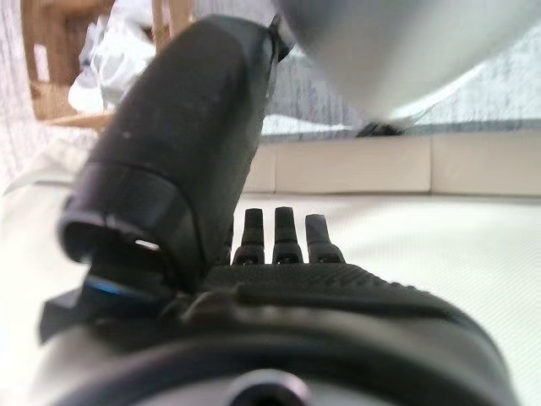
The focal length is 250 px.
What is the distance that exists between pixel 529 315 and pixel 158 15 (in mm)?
676

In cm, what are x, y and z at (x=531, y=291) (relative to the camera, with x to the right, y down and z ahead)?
(22.4, 7.2, 19.8)

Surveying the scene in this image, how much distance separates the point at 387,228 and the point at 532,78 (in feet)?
1.49

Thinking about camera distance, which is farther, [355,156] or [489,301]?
[355,156]

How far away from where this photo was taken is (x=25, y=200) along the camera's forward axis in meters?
0.47

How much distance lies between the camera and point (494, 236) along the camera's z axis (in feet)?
0.76

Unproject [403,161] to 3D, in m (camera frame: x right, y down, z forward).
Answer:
(0.210, -0.054, 0.349)

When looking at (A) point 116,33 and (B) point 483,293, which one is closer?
(B) point 483,293

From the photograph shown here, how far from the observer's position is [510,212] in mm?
253

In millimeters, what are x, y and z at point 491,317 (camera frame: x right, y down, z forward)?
(191, 92, 199)

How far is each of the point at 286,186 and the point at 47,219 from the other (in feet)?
1.32

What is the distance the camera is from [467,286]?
0.702ft

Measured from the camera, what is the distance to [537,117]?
0.44 metres

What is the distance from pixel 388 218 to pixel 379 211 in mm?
16

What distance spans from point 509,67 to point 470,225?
0.40 metres

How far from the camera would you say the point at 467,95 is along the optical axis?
0.47m

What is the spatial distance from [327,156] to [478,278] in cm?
23.9

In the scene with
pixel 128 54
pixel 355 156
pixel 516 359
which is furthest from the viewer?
pixel 128 54

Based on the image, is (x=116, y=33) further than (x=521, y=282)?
Yes

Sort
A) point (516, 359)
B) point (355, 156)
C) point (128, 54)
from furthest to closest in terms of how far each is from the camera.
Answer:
point (128, 54) → point (355, 156) → point (516, 359)

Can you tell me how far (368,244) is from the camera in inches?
10.21

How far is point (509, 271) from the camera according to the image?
21.1 centimetres

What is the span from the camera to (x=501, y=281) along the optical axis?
0.21 metres
